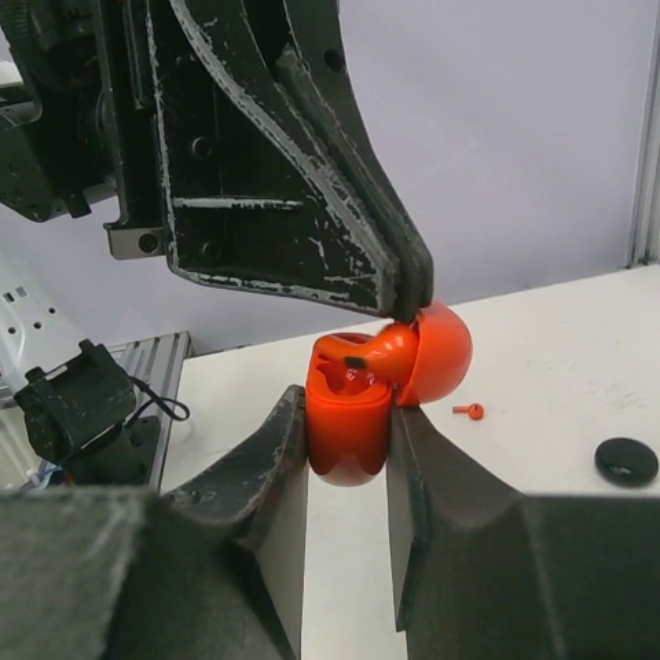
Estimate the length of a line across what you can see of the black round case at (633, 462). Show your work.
True span ≈ 4.9 cm
Opposite edges: (594, 462), (657, 462)
Span in pixels = 657 - 594 = 63 px
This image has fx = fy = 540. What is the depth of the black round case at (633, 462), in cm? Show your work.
Depth = focal length × true span / span in pixels = 540 × 4.9 / 63 = 42.0 cm
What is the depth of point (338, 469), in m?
0.12
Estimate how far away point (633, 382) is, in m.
0.56
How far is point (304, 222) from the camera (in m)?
0.13
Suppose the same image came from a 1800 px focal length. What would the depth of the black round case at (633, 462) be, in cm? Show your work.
Depth = focal length × true span / span in pixels = 1800 × 4.9 / 63 = 140.0 cm
